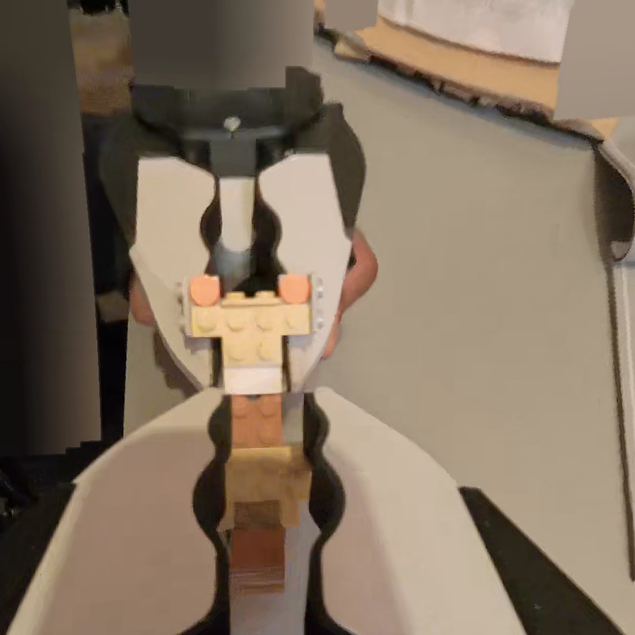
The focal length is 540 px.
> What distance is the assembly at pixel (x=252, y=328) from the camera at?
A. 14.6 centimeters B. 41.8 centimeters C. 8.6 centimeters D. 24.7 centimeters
A
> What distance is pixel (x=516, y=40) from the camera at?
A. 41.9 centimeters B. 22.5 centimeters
A
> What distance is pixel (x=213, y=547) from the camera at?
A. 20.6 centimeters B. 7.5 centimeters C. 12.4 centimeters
B
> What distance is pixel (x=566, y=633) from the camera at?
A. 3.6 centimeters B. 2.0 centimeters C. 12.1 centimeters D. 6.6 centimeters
D
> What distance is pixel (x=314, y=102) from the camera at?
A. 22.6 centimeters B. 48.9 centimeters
A
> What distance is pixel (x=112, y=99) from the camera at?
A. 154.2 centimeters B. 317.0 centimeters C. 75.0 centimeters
A
